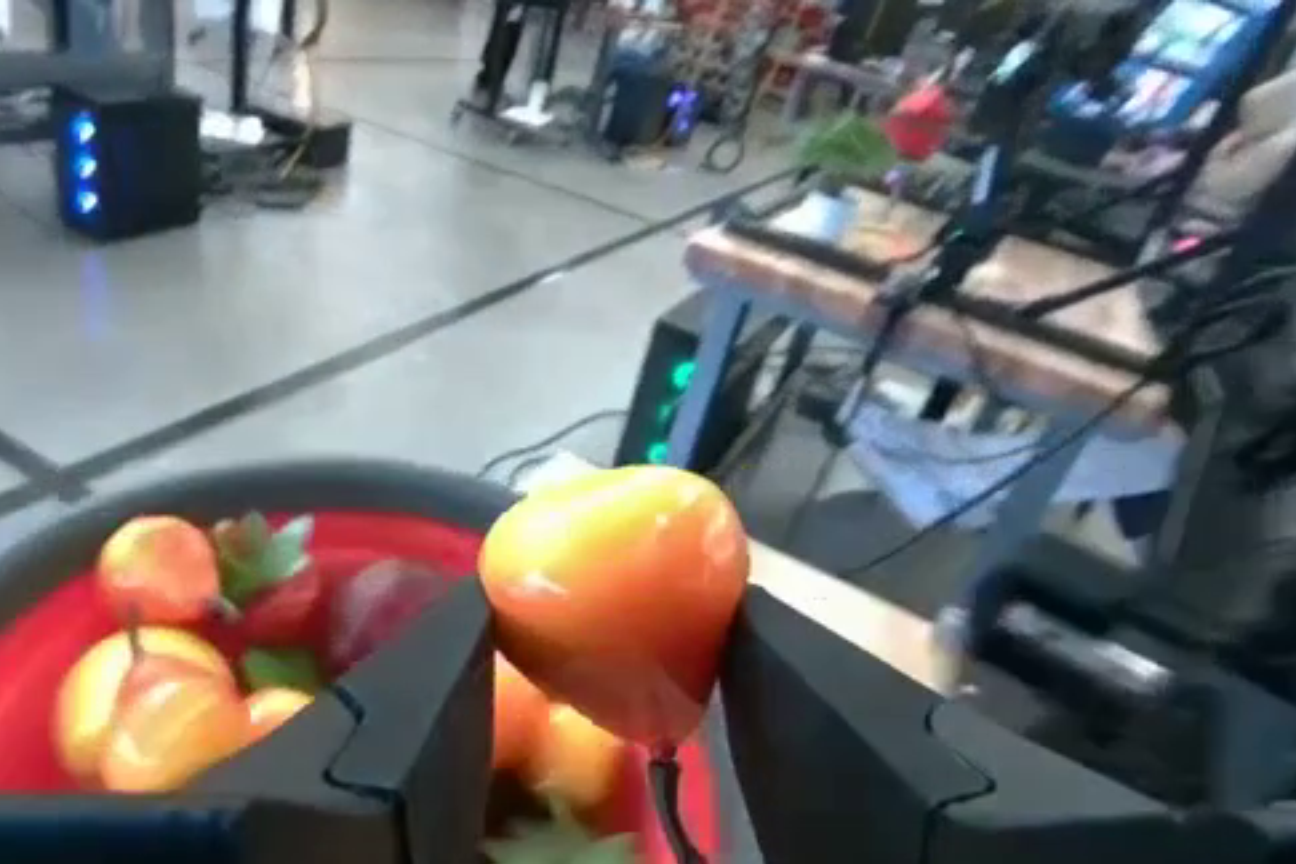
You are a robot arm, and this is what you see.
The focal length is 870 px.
- Measured side to side, is the red-orange pear-shaped fruit near <614, 558> larger than 1 cm? True or false?
- True
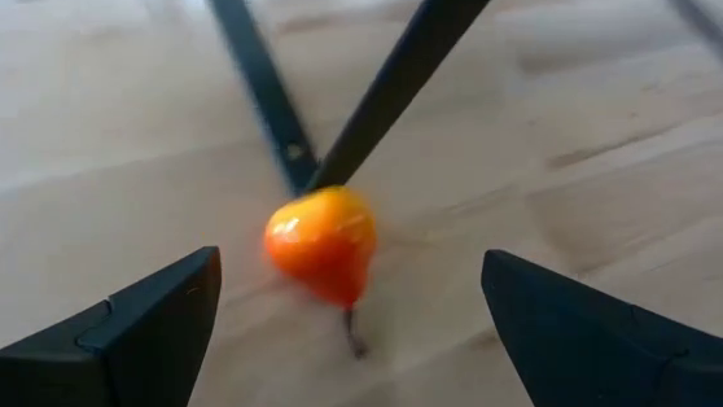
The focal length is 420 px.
- Measured side to side, is the orange fruit larger than 1 cm? True or false?
- True
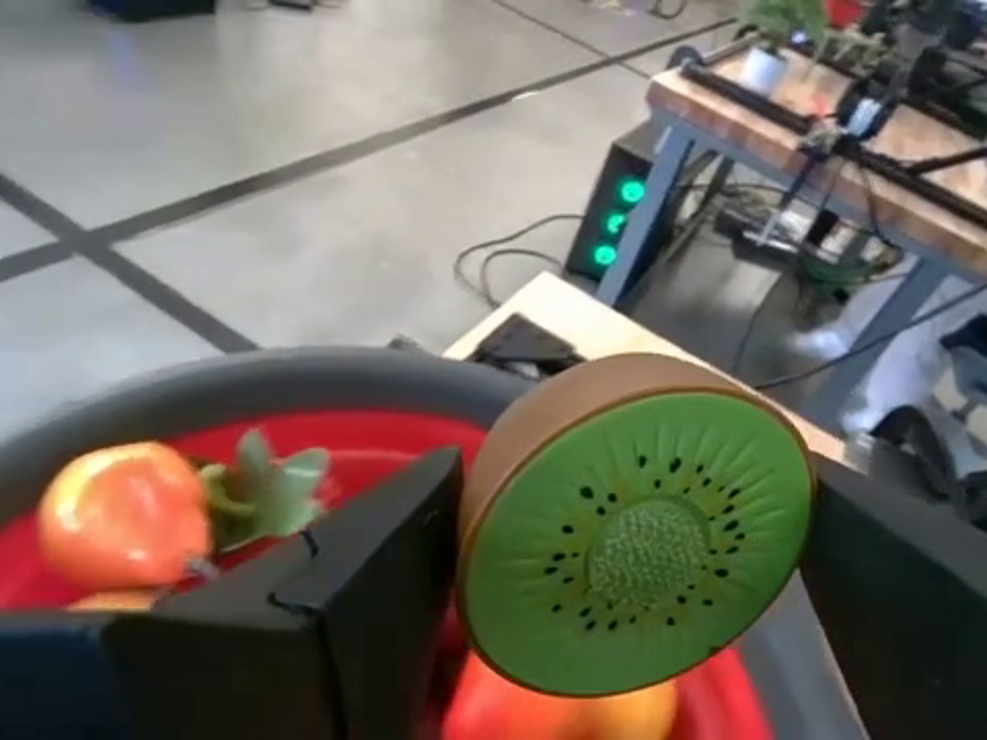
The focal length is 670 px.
- Measured side to side, is the halved kiwi larger than 9 cm? True or false?
- False
